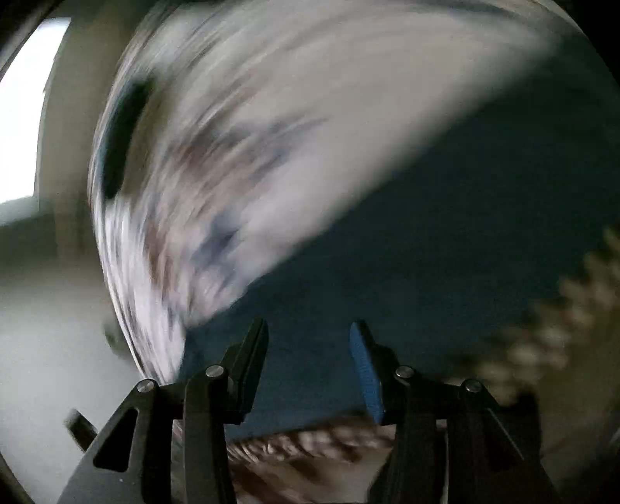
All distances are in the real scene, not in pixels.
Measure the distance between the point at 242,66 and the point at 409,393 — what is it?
37.0 cm

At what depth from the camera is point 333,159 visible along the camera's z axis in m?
0.200

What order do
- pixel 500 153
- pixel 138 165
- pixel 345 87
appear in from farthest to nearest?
pixel 138 165 → pixel 345 87 → pixel 500 153

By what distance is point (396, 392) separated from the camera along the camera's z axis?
0.070m

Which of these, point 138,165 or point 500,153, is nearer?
point 500,153

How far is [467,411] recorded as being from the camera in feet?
0.173

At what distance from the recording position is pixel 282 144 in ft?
0.745

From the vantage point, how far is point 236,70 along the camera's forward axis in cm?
25.0

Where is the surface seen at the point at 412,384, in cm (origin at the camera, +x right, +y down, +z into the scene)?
(3.6, 4.6, 6.9)

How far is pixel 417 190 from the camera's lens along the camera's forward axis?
0.539 ft

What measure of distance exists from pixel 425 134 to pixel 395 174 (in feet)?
0.136

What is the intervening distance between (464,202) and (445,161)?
0.033m

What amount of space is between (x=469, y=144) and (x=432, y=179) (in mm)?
42

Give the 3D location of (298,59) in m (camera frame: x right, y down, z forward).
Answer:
(-0.012, -0.209, 0.198)

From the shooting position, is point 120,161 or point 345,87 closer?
point 345,87

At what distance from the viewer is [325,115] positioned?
195 millimetres

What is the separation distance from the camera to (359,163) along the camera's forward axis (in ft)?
0.615

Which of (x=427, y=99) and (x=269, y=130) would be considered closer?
(x=427, y=99)

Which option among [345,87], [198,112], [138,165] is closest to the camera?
[345,87]

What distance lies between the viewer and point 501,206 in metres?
0.128

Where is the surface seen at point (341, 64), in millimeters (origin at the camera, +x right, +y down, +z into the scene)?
(29, -178, 175)

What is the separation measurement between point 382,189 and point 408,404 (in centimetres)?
15.7
